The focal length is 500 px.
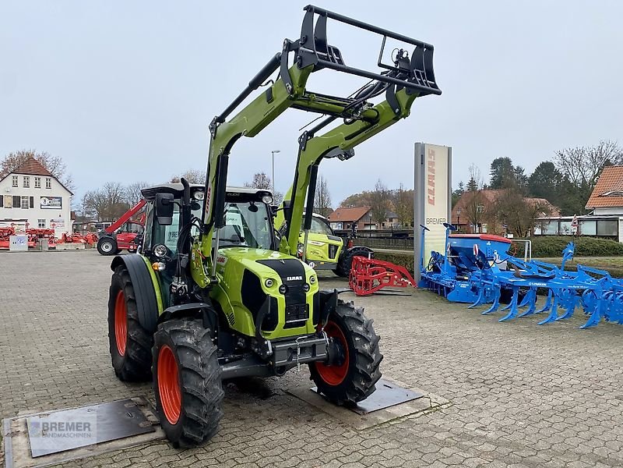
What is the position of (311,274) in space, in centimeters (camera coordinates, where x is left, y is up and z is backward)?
(0, -37, -457)

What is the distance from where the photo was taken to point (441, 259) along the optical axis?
1269cm

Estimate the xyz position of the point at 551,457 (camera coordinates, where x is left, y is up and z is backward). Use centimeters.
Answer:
(-185, -172, -384)

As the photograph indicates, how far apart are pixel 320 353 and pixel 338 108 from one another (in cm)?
219

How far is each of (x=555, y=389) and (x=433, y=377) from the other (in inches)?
50.9

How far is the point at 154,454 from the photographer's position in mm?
3824

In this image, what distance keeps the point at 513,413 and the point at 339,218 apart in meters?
74.6

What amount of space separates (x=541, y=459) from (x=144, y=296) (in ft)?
12.7

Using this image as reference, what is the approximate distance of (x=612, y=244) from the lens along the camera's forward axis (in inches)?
865

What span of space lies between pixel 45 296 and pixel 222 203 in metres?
10.1

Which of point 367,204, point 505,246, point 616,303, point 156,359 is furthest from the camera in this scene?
point 367,204

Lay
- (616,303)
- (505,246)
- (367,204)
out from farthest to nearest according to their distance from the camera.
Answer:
1. (367,204)
2. (505,246)
3. (616,303)

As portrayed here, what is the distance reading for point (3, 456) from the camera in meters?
3.79

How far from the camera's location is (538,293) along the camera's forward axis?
12219 millimetres

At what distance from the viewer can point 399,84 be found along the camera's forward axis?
3783mm

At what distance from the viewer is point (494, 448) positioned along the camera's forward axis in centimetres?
399

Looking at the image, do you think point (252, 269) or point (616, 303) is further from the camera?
point (616, 303)

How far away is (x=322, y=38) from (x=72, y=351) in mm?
5742

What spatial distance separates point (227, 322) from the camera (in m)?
4.66

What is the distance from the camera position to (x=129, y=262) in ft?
17.9

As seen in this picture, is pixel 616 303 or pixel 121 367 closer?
pixel 121 367

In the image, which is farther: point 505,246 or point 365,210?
point 365,210

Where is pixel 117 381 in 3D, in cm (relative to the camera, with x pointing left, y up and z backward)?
(220, -166, -564)
